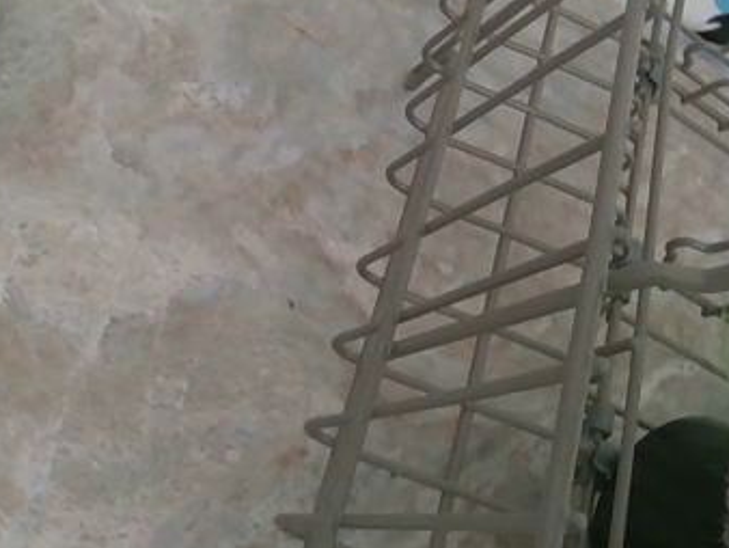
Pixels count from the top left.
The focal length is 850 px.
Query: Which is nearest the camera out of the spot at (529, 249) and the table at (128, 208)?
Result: the table at (128, 208)
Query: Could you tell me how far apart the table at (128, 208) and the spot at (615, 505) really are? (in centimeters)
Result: 19.9 cm
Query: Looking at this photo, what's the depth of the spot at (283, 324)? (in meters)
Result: 0.315 m
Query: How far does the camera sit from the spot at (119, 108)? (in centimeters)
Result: 30.3 cm
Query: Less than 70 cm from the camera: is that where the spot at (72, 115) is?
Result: yes
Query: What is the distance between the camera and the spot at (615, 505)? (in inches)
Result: 12.0 in
